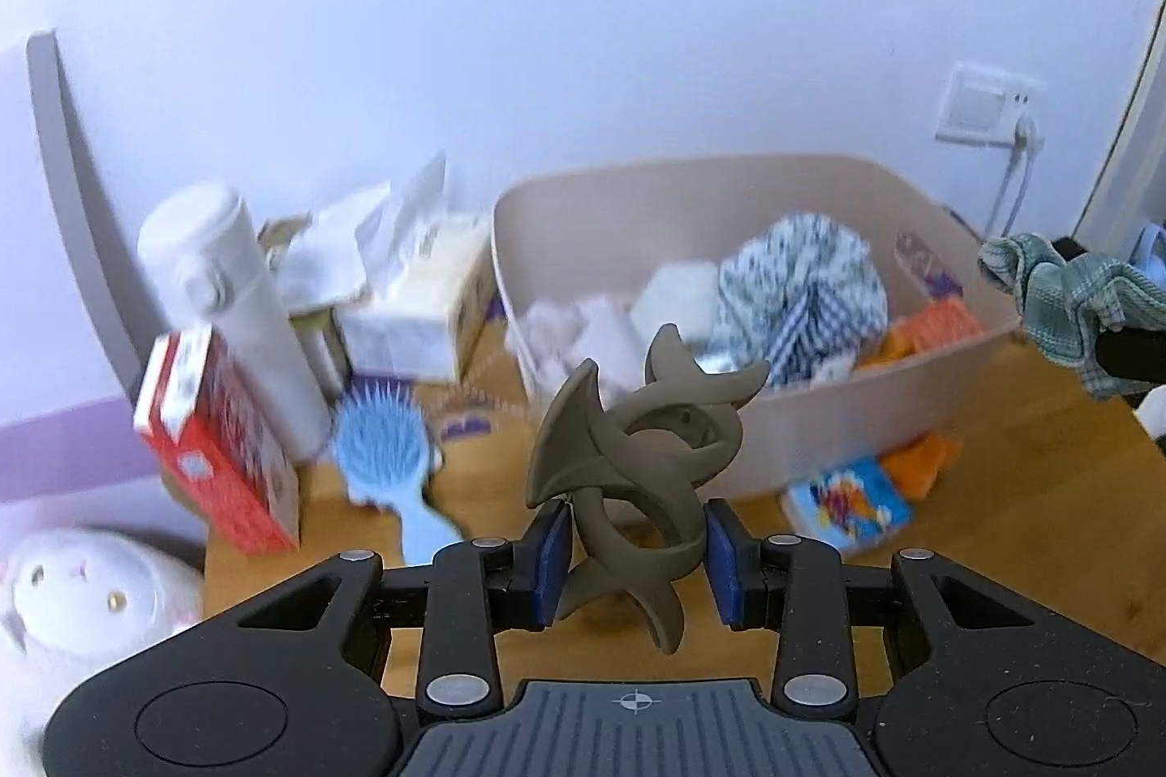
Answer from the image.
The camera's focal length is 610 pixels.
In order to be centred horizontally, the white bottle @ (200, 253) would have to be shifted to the right.
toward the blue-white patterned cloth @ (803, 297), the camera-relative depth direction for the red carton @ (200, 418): farther
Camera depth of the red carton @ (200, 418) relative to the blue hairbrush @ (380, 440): closer.
